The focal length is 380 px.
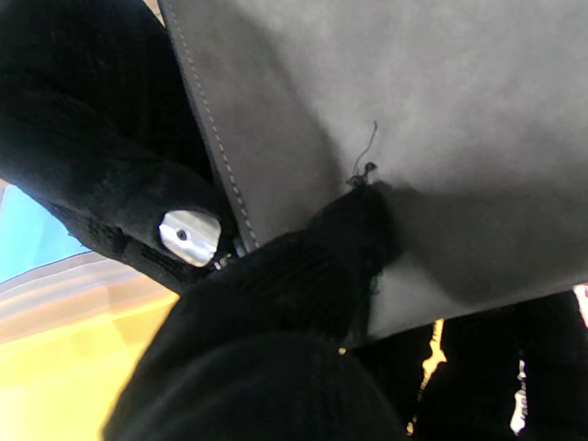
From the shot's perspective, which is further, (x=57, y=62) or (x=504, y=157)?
(x=57, y=62)

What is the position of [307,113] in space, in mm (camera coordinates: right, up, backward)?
(6, 38, -138)

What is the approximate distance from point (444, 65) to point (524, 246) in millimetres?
59

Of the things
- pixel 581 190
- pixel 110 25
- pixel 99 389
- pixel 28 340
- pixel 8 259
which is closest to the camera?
pixel 581 190

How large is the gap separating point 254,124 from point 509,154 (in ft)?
0.275

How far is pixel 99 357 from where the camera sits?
0.536 meters

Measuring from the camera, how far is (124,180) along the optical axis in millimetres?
106

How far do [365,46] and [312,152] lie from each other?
0.130 ft

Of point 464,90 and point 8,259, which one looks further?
point 8,259

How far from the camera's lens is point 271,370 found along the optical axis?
55mm

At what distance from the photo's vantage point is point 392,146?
121 mm

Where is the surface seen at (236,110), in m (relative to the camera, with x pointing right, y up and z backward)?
(-0.020, 0.039, -0.139)

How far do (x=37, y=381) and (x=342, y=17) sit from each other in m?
0.609

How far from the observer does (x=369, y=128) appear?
0.126 metres

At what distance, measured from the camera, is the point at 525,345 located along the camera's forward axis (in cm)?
11.2

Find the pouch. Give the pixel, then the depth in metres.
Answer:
[520,105], 0.097 metres

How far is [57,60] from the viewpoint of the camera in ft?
0.405

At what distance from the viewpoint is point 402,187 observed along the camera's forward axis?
0.386 feet
